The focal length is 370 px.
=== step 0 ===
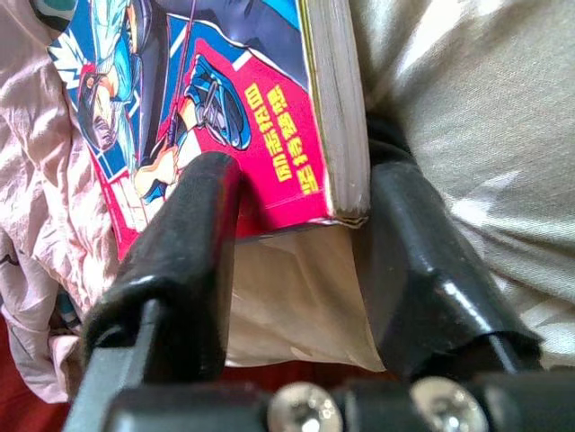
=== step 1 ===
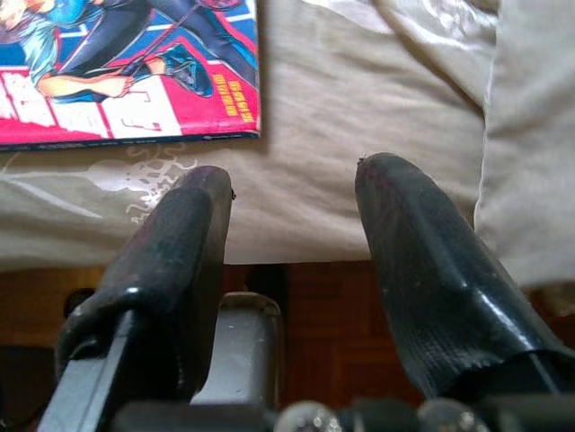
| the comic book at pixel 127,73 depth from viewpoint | 244 millimeters. |
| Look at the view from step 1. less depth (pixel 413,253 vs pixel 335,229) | Pixel 413,253. |
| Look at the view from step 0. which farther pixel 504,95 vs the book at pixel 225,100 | The book at pixel 225,100. |
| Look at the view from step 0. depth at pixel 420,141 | 80 millimeters. |
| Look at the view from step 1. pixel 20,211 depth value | 263 millimeters. |
